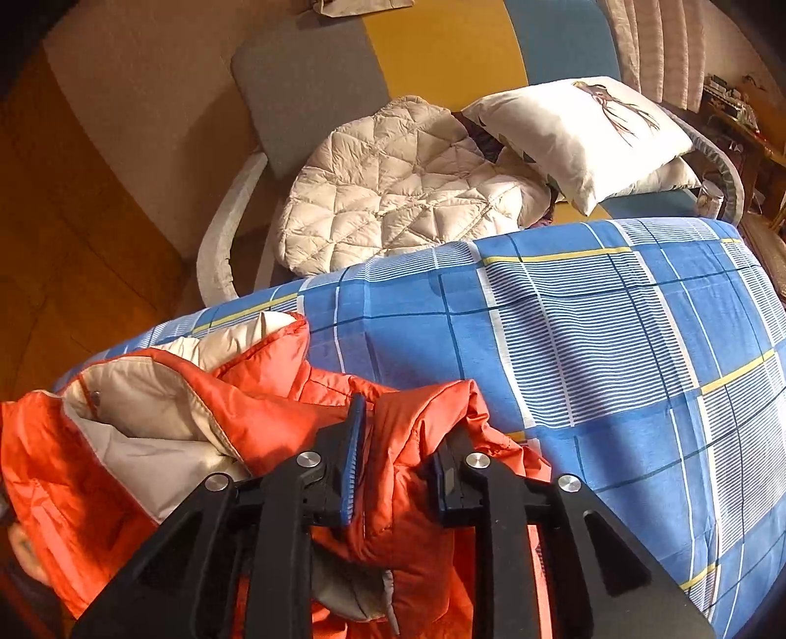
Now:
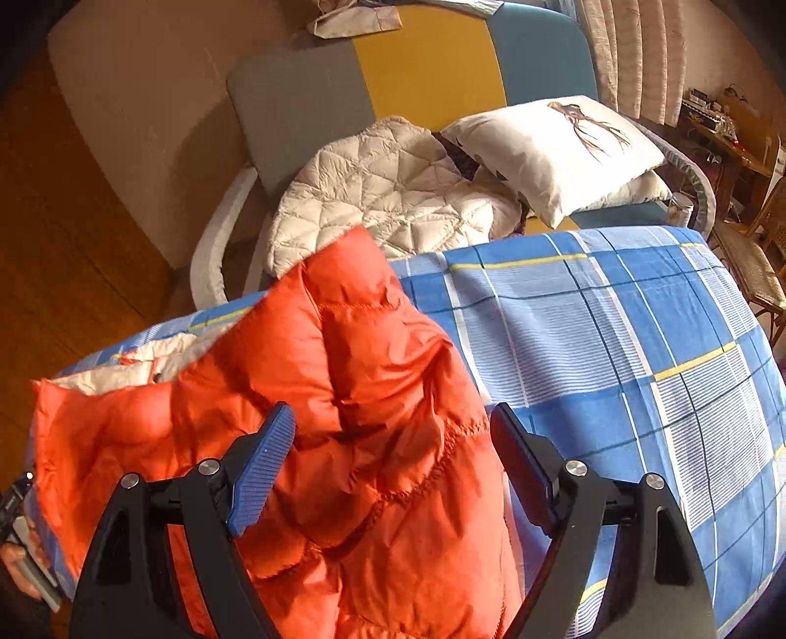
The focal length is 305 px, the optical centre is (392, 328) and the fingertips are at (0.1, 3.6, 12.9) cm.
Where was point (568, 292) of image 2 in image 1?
[614, 291]
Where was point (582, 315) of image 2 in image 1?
[630, 319]
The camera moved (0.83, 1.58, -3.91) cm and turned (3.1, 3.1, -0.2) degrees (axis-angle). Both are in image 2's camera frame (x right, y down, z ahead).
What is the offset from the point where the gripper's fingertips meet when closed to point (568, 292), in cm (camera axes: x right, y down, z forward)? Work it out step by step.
Match in image 1: (614, 291)
Lens distortion: too large to triangulate
Depth by eye ≈ 26.6 cm
Right of the camera ≈ 17.5 cm
Down from the camera ≈ -3.7 cm
Offset = (right, down, depth) − fingertips = (17.5, -3.7, 26.6) − (0.1, 3.6, 12.9) = (17.4, -7.3, 13.7) cm
Is that point where the fingertips would close? no
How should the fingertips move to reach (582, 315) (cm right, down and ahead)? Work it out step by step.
Match in image 1: (630, 319)
Lens distortion: too large to triangulate
Depth by eye ≈ 24.9 cm
Right of the camera ≈ 18.1 cm
Down from the camera ≈ -1.3 cm
Offset = (right, down, depth) − fingertips = (18.1, -1.3, 24.9) − (0.1, 3.6, 12.9) = (18.0, -4.9, 12.0) cm
Is that point where the fingertips would close? no
